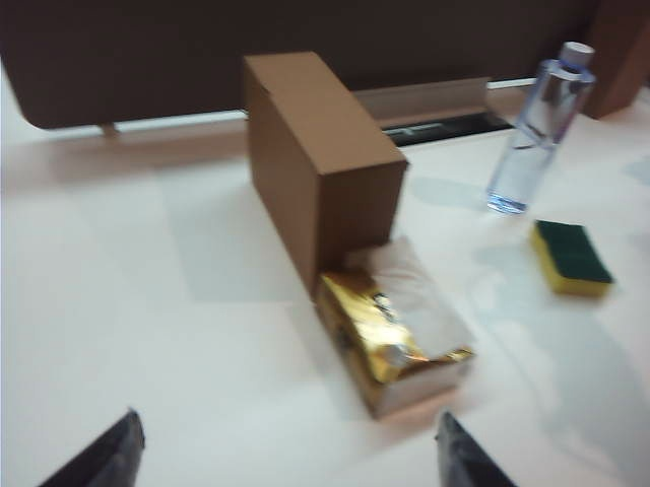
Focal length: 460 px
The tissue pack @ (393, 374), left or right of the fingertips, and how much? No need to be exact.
6 cm right

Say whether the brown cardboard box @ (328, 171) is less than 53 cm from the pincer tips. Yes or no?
yes

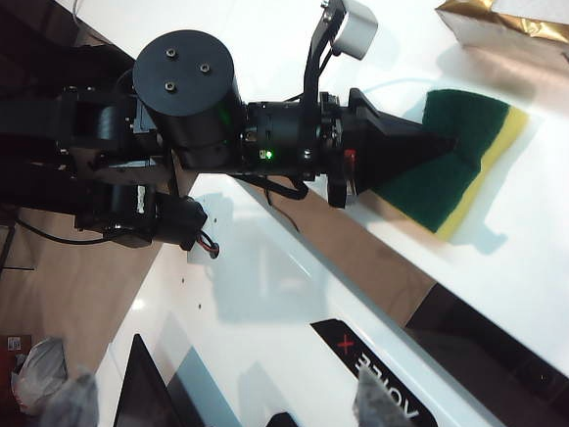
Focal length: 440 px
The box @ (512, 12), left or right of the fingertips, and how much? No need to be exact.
15 cm right

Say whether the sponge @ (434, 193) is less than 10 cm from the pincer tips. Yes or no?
no

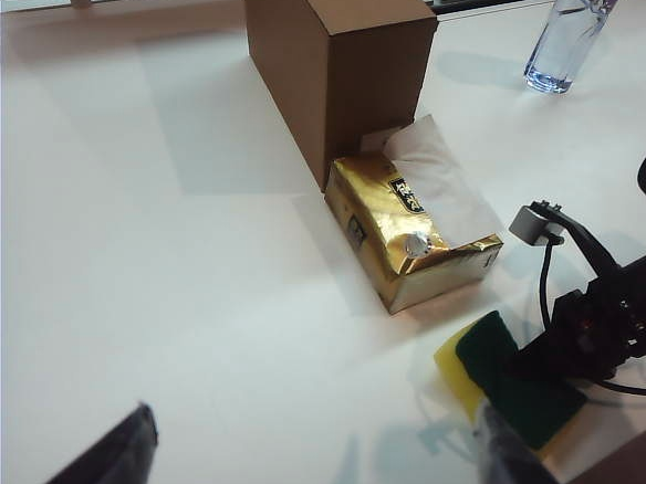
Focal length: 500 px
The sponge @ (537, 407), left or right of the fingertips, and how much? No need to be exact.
14 cm right

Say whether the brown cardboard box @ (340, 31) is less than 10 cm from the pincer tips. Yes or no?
no

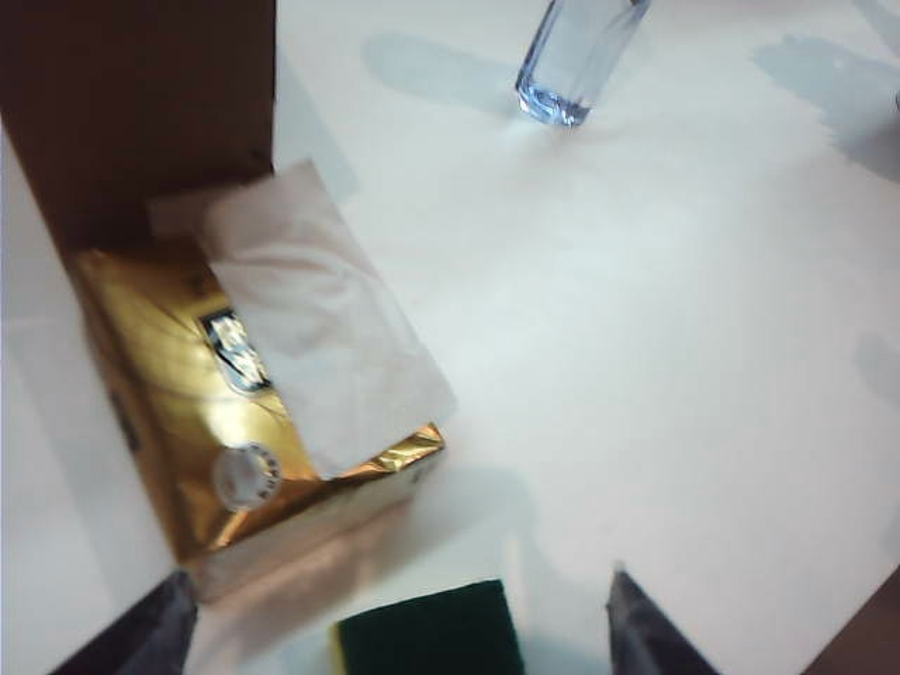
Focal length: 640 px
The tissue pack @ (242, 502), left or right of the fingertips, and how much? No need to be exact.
7 cm left

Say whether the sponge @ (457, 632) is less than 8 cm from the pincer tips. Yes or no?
no

